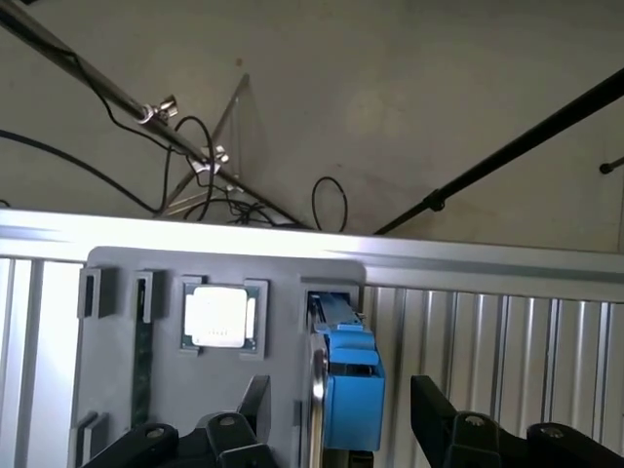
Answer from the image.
(1) Could you tell me how far apart the spot at pixel x=465, y=346 and the spot at pixel x=468, y=419 really are in millimeters?
Solution: 206 mm
(2) Okay, the spot at pixel x=289, y=60 versus the spot at pixel x=465, y=346: which one's closer to the camera?
Solution: the spot at pixel x=465, y=346
(3) How far back from the lens is the spot at pixel x=233, y=213 in millimeters?
Solution: 1075 mm
